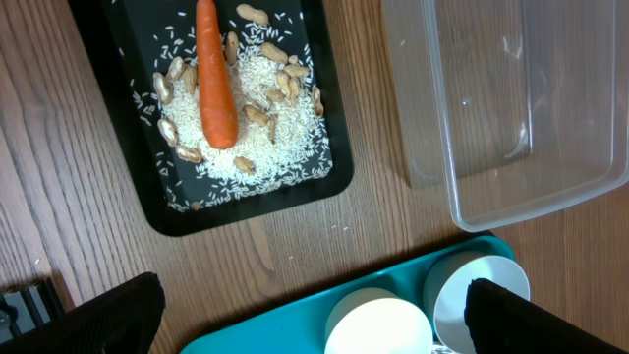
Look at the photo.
With the camera's rightward direction counted as positive, is the sideways correction the gripper needs to line up with the carrot at (219,113) negative or positive?
Negative
Pulling the black tray at (99,33) to centre it in the picture: is the trailing edge its right or left side?
Left
